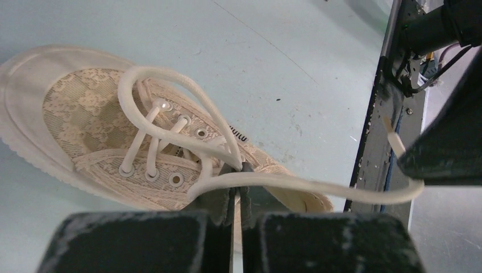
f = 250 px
Which sits closer to the frame's right border: the shoe @ [77, 105] or the thin dark scratch @ [256, 31]?
A: the thin dark scratch
B: the shoe
A
Relative to the shoe @ [77, 105], is a leftward gripper move in the camera view a move toward or away from it?
A: away from
B: toward
B
If depth is the z coordinate along the optical axis, pointing away from the lens, is the depth of the thin dark scratch @ [256, 31] higher than that of the shoe @ [77, 105]?
A: no
B: yes
B
